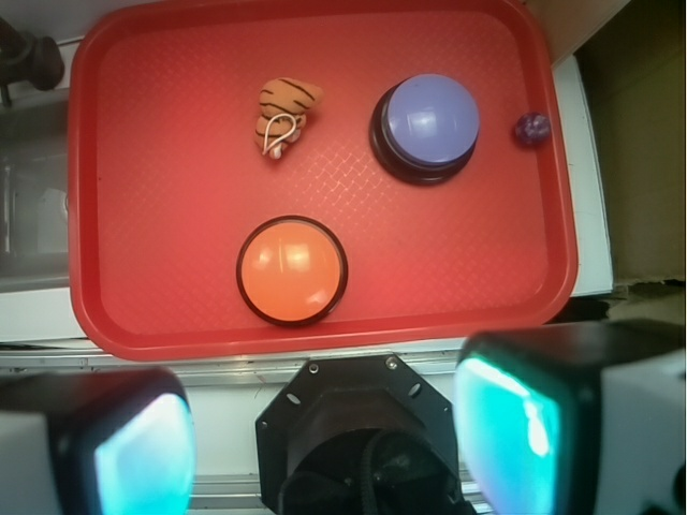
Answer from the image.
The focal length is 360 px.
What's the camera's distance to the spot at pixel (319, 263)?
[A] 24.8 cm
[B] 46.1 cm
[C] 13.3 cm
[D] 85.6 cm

A

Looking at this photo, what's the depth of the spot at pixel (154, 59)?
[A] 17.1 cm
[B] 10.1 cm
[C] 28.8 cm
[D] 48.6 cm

C

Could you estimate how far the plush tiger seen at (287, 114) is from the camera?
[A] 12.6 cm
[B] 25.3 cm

B

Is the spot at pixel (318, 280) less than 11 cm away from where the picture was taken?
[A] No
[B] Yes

A

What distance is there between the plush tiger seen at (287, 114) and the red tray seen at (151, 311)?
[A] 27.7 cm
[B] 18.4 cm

B

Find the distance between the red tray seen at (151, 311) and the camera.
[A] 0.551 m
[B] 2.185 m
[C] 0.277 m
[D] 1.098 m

C

